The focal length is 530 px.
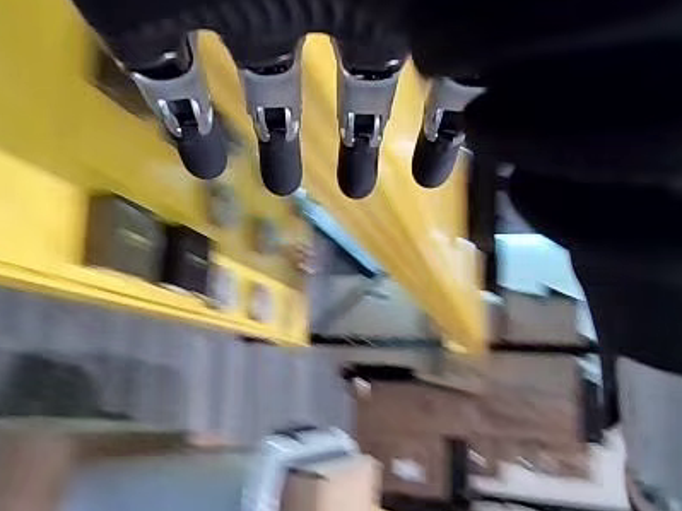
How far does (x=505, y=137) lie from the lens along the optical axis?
0.327ft

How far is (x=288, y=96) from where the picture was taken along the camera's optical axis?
0.146 metres

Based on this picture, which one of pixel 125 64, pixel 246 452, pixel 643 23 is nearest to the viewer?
pixel 643 23

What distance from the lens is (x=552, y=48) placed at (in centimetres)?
8.2

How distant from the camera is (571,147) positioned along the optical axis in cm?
9.1

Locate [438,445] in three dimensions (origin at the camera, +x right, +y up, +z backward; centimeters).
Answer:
(40.2, -78.5, -215.8)

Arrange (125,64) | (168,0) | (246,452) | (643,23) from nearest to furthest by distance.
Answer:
1. (643,23)
2. (168,0)
3. (125,64)
4. (246,452)

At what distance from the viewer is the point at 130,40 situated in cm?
12.6

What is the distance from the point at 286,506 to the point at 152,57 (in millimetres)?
519

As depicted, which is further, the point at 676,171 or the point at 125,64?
the point at 125,64

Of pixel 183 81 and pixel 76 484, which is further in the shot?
pixel 76 484

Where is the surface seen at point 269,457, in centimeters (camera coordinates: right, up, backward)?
(-7.5, -21.1, -54.1)

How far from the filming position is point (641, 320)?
12.1 centimetres

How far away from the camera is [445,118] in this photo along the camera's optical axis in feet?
0.721

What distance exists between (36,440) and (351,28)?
2.395ft

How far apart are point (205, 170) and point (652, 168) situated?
0.536 ft

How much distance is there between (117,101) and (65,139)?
0.357 feet

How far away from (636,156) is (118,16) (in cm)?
10.5

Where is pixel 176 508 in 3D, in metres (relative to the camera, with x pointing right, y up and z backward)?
(-0.182, -0.282, -0.572)

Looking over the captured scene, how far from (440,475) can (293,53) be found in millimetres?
2232

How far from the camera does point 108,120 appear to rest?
0.705 meters

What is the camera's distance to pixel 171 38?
0.126 m
